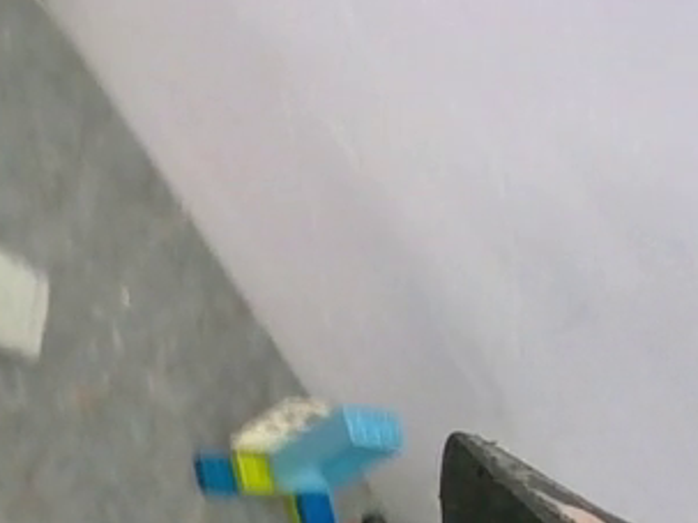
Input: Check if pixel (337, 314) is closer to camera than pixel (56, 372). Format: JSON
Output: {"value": false}
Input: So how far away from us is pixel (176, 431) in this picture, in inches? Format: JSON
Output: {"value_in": 32.0}
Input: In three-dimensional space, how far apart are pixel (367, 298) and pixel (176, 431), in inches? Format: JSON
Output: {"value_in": 9.6}
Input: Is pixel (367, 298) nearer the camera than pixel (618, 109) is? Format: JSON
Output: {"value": false}
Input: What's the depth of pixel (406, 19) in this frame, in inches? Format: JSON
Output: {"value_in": 35.5}
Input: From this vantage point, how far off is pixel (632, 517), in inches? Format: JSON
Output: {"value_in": 35.1}
